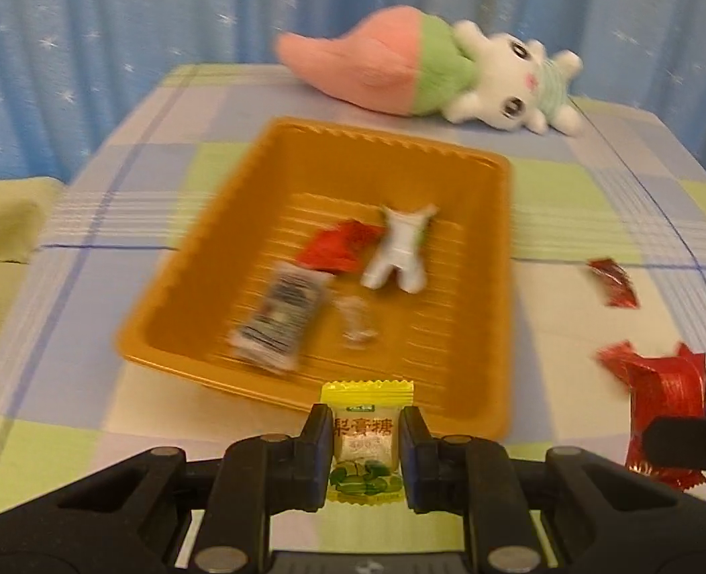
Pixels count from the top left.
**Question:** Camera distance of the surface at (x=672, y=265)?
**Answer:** 42.6cm

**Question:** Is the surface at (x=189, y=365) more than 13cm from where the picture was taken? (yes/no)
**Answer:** Yes

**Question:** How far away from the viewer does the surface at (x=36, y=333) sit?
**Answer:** 33.3cm

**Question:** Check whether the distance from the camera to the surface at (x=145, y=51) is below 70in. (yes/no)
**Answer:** Yes

